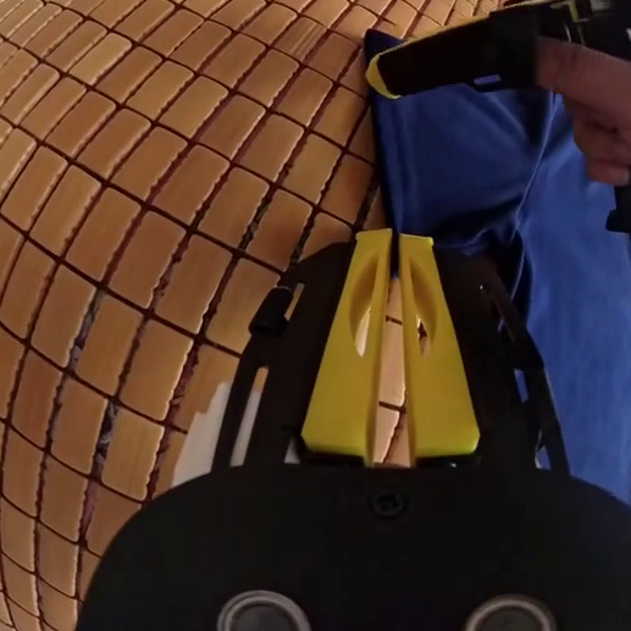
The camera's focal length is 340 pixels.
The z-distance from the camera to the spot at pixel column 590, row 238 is 8.5 in.
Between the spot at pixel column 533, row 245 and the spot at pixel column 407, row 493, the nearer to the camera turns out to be the spot at pixel column 407, row 493.
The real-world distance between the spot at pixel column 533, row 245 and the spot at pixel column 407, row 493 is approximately 8.3 in.
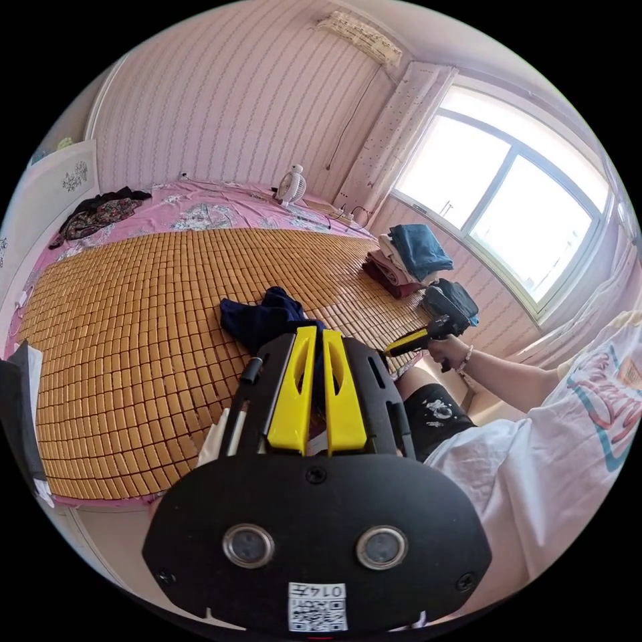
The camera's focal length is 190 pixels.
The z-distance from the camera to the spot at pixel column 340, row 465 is 1.9 in.
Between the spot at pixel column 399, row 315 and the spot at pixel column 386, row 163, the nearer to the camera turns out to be the spot at pixel column 399, row 315.
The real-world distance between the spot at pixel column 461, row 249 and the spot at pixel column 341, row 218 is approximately 41.1 in.
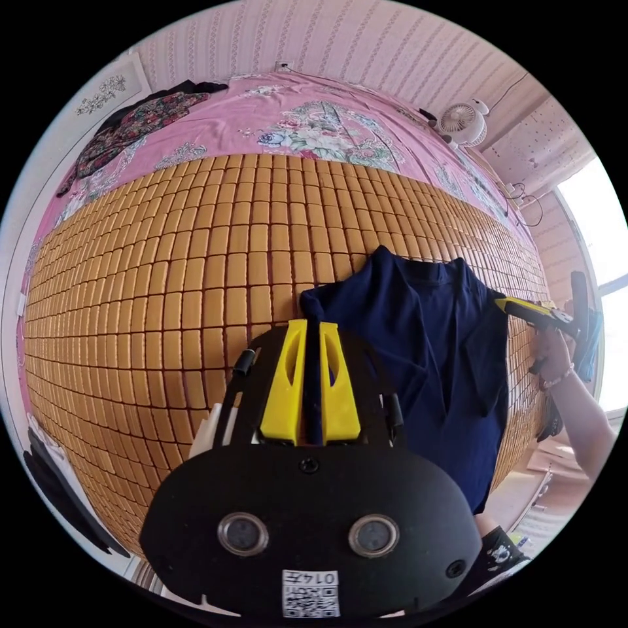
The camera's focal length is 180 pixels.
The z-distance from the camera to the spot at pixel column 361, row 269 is 7.6 in.
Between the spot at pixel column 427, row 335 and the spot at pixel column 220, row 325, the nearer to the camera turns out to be the spot at pixel column 220, row 325.
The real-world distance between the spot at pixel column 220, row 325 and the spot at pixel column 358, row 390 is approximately 5.5 in.
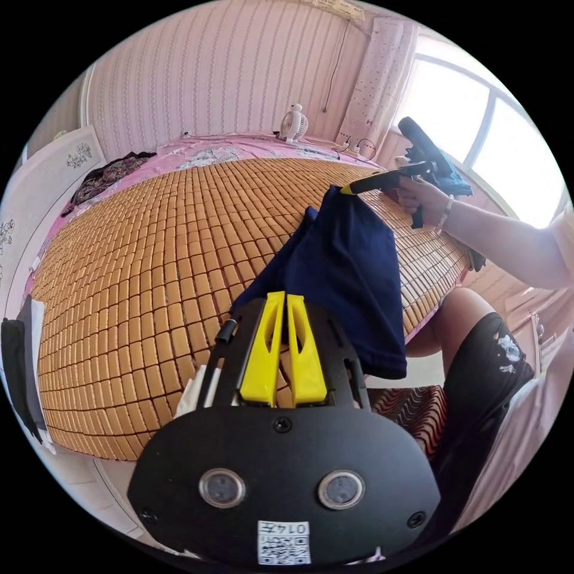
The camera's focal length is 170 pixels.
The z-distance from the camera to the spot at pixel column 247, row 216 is 12.8 in.
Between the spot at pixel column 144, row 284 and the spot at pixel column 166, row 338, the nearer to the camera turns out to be the spot at pixel column 166, row 338.
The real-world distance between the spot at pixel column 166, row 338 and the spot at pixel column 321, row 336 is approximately 7.6 in.
